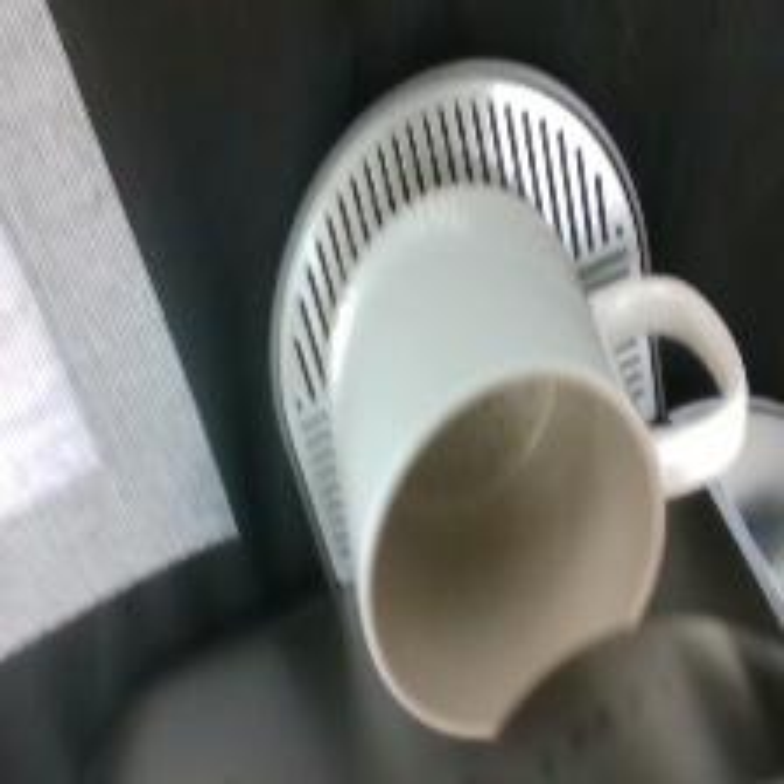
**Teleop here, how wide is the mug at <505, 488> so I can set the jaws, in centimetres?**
Roughly 11.9 cm

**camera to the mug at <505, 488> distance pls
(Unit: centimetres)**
Roughly 34.2 cm

